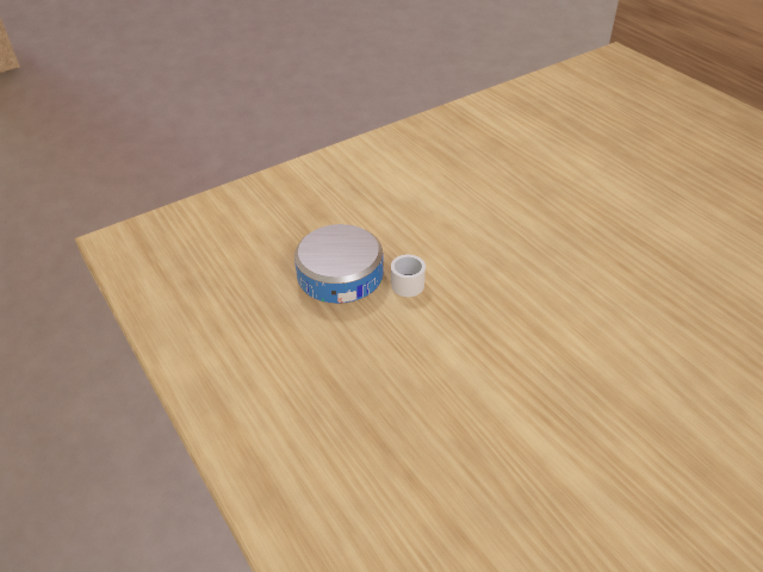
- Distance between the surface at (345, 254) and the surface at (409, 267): 6.6 cm
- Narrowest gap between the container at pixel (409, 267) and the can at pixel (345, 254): 0.9 cm
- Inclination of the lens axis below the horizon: 44°
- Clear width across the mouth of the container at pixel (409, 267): 2.6 cm
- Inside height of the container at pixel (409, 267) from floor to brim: 2.2 cm
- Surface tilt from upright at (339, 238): 90°
